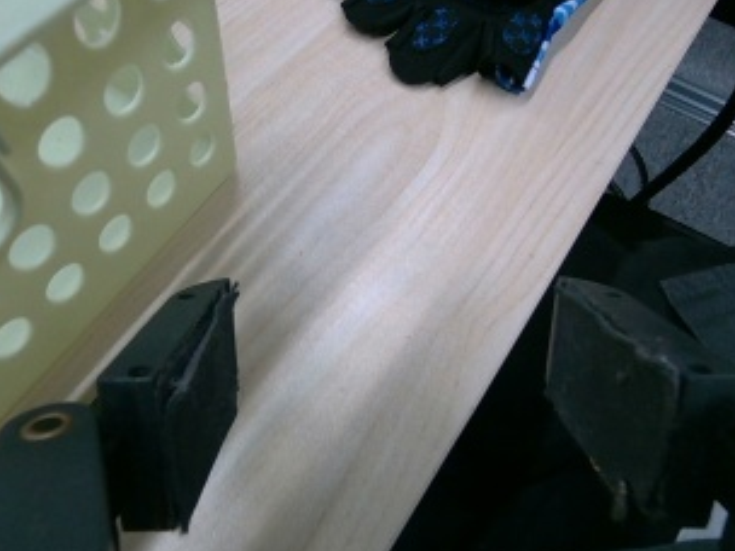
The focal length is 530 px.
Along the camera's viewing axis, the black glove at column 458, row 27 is 18 centimetres out.
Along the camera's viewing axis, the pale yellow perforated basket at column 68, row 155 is 9 centimetres out.
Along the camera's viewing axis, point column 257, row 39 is 18 centimetres out.
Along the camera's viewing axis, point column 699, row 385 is 6 centimetres out.
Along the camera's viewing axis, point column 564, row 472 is 24 centimetres out.
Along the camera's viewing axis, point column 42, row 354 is 12 centimetres out.
